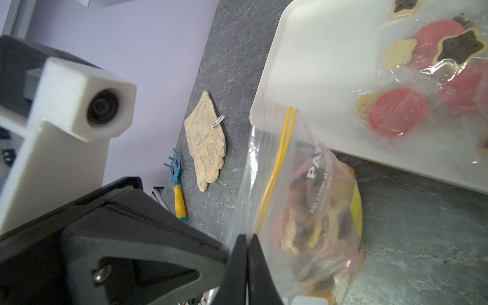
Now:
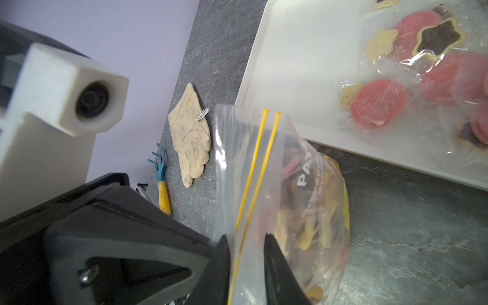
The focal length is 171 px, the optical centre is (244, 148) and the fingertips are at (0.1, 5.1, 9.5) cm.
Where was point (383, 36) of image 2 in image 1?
[401, 45]
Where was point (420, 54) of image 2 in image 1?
[441, 63]
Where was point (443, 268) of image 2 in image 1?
[470, 282]
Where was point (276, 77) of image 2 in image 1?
[292, 85]
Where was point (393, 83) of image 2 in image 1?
[413, 92]
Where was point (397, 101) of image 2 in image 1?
[417, 110]
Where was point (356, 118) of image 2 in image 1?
[374, 126]
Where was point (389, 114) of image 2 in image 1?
[409, 122]
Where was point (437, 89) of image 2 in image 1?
[459, 98]
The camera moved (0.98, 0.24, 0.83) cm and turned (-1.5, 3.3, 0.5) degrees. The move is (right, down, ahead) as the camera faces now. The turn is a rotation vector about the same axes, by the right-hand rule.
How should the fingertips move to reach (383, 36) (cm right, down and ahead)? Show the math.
Match in image 1: (401, 45)
Lens distortion: small
Without the rotation = (401, 45) rotated by (1.5, -3.3, -0.5) degrees = (385, 43)
Disparity in y = 43 − 36 = 7 px, too small to triangulate
Depth ≈ 19.6 cm
Right of the camera ≈ 16.0 cm
Down from the camera ≈ -12.0 cm
Offset = (right, down, depth) − fingertips = (16.0, -12.0, 19.6) − (0.1, 5.1, 9.5) = (15.9, -17.1, 10.1) cm
Would the fingertips close on that exact spot? no
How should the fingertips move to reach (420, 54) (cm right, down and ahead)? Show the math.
Match in image 1: (441, 63)
Lens distortion: small
Without the rotation = (441, 63) rotated by (1.5, -3.3, -0.5) degrees = (421, 61)
Disparity in y = 61 − 54 = 7 px, too small to triangulate
Depth ≈ 16.7 cm
Right of the camera ≈ 17.3 cm
Down from the camera ≈ -8.6 cm
Offset = (right, down, depth) − fingertips = (17.3, -8.6, 16.7) − (0.1, 5.1, 9.5) = (17.2, -13.7, 7.2) cm
Would the fingertips close on that exact spot? no
